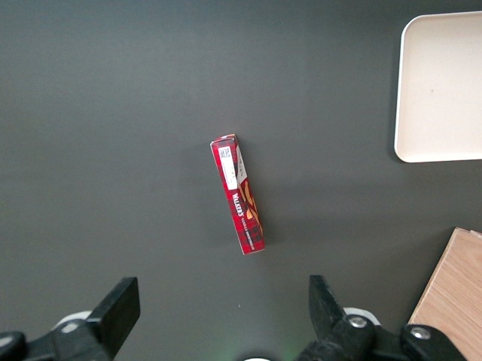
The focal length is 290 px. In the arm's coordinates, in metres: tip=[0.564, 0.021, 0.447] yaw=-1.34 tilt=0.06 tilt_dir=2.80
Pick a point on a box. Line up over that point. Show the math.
Box: at (238, 194)
Going straight down, the gripper lands at: (242, 164)
Gap right in the picture ≈ -0.006 m
Gap up in the picture ≈ -0.038 m
Picture right, in the arm's axes = (cos(yaw), sin(yaw)) = (cos(-1.34), sin(-1.34)) = (0.229, -0.973)
Picture up, in the arm's axes = (-sin(yaw), cos(yaw)) = (0.973, 0.229)
Move = gap right × picture right + gap up × picture up = -0.006 × (0.229, -0.973) + (-0.038) × (0.973, 0.229) = (-0.038, -0.003) m
New position = tip + move = (0.564, 0.021) + (-0.038, -0.003) = (0.526, 0.018) m
Distance to move = √((-0.038)² + (-0.003)²) = 0.038 m
Lined up to begin with (within 0.02 m)? 0.038 ≥ 0.02, so no
